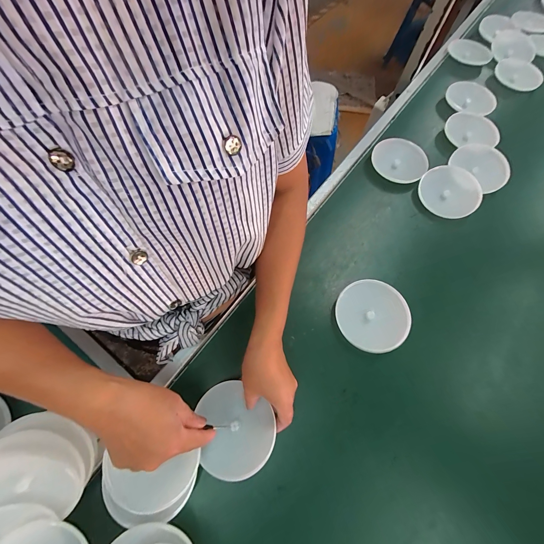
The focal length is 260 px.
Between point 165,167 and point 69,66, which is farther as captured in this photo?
point 165,167

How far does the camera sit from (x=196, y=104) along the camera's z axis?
0.148 m

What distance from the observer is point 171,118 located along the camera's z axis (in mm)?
145

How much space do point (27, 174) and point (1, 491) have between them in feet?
1.149

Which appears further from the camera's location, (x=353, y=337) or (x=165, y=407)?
(x=353, y=337)

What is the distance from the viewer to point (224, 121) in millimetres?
161

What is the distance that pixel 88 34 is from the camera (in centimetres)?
12.0

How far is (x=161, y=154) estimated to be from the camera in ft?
0.501

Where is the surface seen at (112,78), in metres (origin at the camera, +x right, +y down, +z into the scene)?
(-0.081, -0.099, 0.131)

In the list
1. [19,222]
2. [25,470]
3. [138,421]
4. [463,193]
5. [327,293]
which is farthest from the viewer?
[463,193]

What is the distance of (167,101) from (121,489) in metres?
0.404

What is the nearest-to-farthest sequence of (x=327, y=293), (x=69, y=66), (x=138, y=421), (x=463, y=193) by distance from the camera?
(x=69, y=66) < (x=138, y=421) < (x=327, y=293) < (x=463, y=193)

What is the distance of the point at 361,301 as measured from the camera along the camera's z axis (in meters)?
0.426

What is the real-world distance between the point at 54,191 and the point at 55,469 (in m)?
0.316

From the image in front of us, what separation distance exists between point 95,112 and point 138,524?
413 millimetres

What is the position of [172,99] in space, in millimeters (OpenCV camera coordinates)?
(-55, -96, 142)

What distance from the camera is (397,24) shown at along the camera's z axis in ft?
5.563

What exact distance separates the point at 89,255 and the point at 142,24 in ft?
0.441

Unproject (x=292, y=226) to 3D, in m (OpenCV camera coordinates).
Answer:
(0.024, -0.055, 0.311)

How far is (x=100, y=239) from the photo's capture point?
17.2 cm

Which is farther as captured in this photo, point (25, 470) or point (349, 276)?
point (349, 276)

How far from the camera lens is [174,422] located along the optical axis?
25.9cm

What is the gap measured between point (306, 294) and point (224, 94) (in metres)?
0.334
